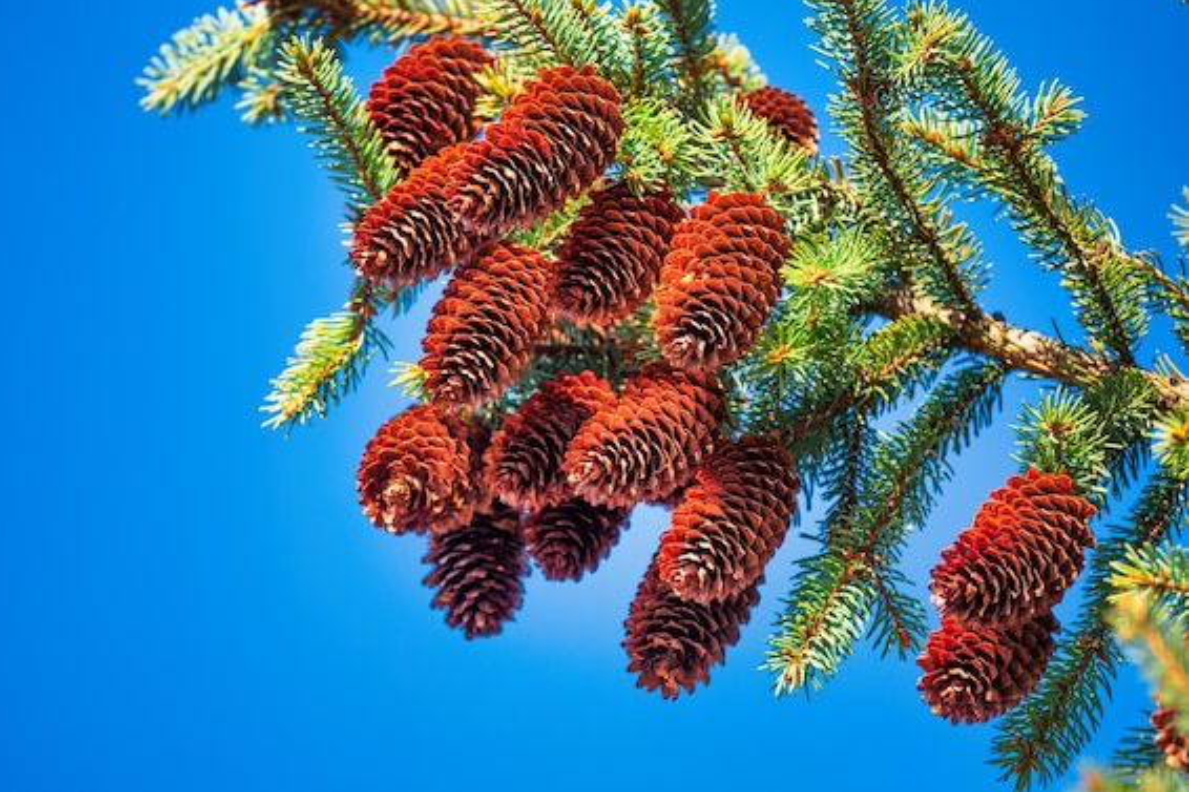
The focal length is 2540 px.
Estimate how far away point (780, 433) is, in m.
1.127
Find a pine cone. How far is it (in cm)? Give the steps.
Position in the image: (719, 280)
Edges: (683, 368), (755, 194)
Span in pixels = √((755 - 683)² + (368 - 194)²) = 188 px
Actual span ≈ 7.9 cm
Depth = focal length × actual span / span in pixels = 2540 × 7.9 / 188 = 106.7 cm
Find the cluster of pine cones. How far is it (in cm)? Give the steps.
Position in the image: (570, 417)
Edges: (475, 45), (671, 694)
Span in pixels = √((671 - 475)² + (694 - 45)²) = 678 px
Actual span ≈ 29.3 cm
Depth = focal length × actual span / span in pixels = 2540 × 29.3 / 678 = 109.8 cm
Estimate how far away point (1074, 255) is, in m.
1.116
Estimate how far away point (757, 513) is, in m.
1.078
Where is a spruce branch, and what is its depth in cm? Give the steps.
Position in the image: (337, 122)
Edges: (293, 40), (377, 200)
Span in pixels = √((377 - 293)² + (200 - 40)²) = 181 px
Actual span ≈ 8.1 cm
Depth = focal length × actual span / span in pixels = 2540 × 8.1 / 181 = 113.7 cm
